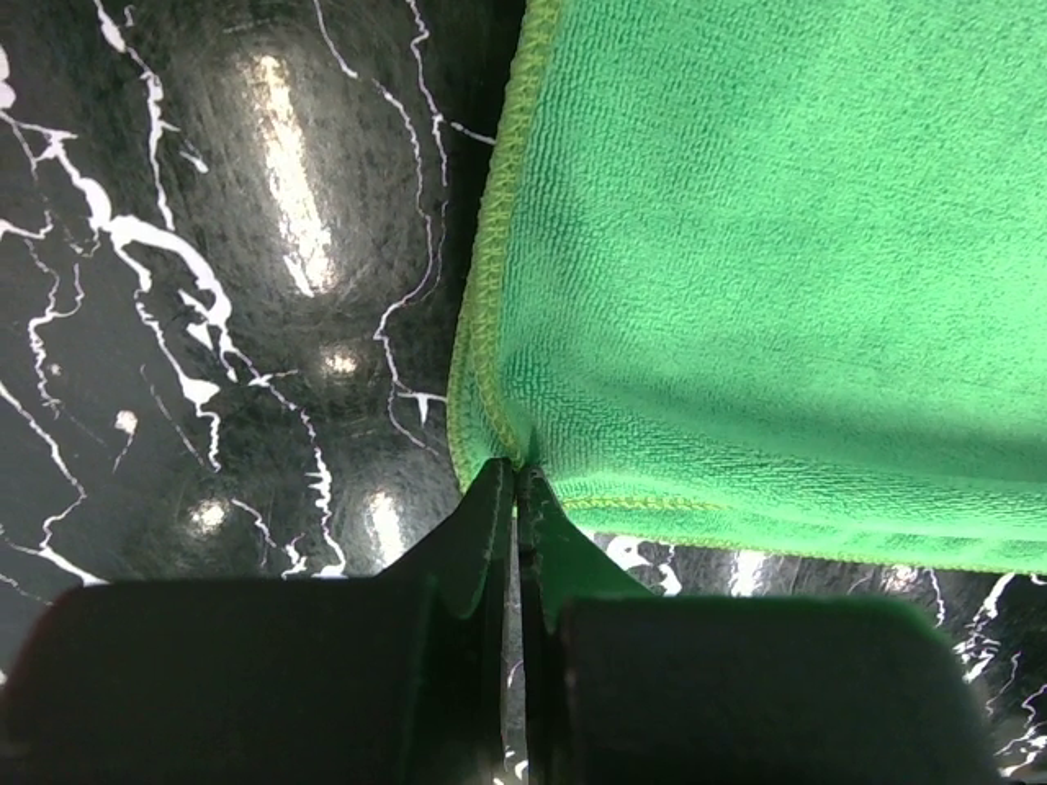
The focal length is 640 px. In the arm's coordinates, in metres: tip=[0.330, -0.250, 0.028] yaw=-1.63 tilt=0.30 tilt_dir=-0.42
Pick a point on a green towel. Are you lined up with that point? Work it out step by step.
Green towel: at (754, 314)
Going straight down, the gripper lands at: (512, 445)
Offset right in the image ≈ 0.054 m
Offset up in the image ≈ 0.036 m
Image right, in the arm's axes = (cos(yaw), sin(yaw)) = (cos(-1.63), sin(-1.63)) = (-0.059, -0.998)
Image up, in the arm's axes = (-sin(yaw), cos(yaw)) = (0.998, -0.059)
Move = offset right × image right + offset up × image up = 0.054 × (-0.059, -0.998) + 0.036 × (0.998, -0.059) = (0.033, -0.056) m
Goal = tip + move = (0.330, -0.250) + (0.033, -0.056) = (0.363, -0.306) m
Length of the move = √(0.033² + (-0.056)²) = 0.065 m
Lined up (within 0.02 m)? 0.065 ≥ 0.02, so no
